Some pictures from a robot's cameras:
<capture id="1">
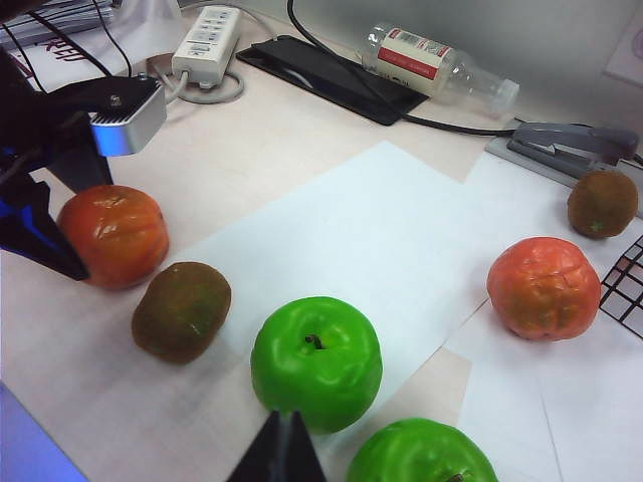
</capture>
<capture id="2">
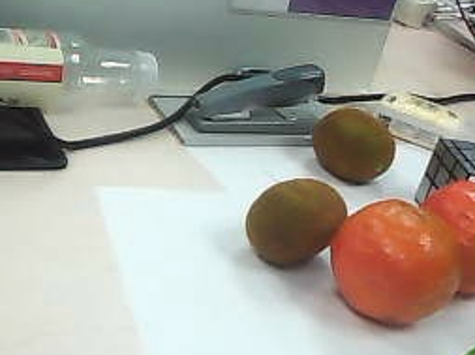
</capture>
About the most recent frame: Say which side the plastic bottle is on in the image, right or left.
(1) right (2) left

2

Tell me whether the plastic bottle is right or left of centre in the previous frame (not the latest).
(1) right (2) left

1

